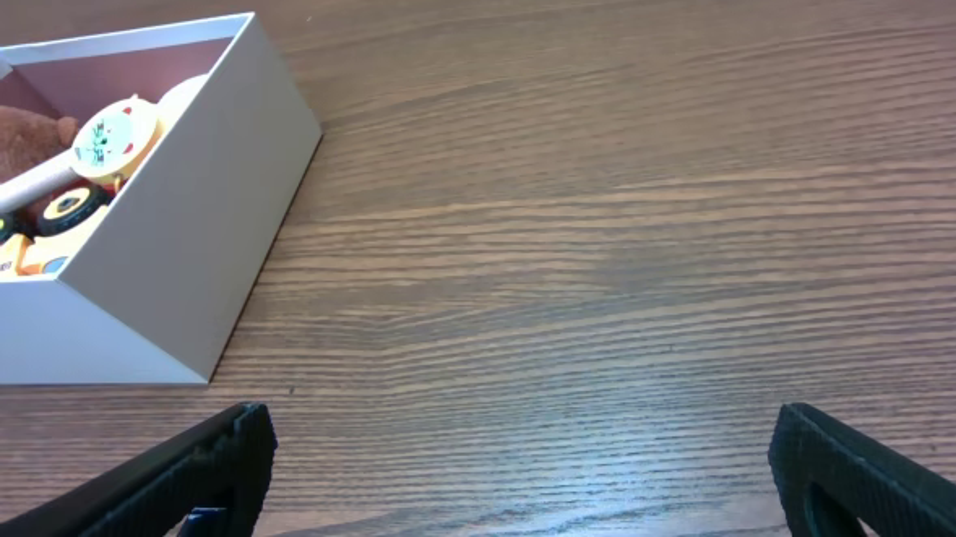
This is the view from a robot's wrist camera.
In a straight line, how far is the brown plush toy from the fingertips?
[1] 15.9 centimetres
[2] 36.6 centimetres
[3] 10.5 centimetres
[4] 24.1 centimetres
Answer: 2
